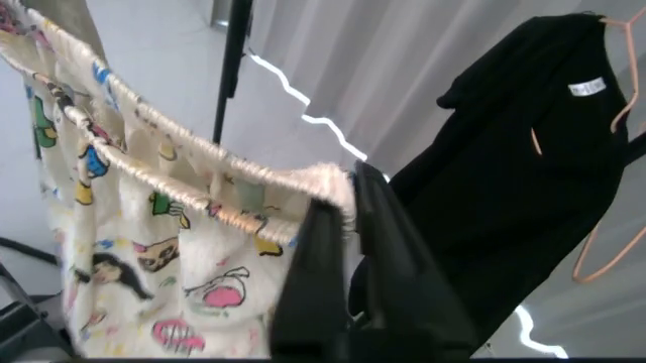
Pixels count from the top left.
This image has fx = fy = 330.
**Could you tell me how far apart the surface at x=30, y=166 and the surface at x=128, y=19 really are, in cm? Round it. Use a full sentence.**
Taking depth into account, the surface at x=30, y=166 and the surface at x=128, y=19 are 98 centimeters apart.

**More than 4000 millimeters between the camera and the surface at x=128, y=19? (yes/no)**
no

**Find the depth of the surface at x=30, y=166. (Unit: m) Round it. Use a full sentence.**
The surface at x=30, y=166 sits 1.05 meters from the camera.

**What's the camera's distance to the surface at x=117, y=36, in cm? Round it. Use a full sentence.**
The z-distance from the camera to the surface at x=117, y=36 is 155 centimeters.

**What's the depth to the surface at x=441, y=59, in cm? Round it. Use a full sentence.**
The surface at x=441, y=59 appears at a camera distance of 119 centimeters.

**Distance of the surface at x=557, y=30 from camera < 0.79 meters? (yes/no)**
yes

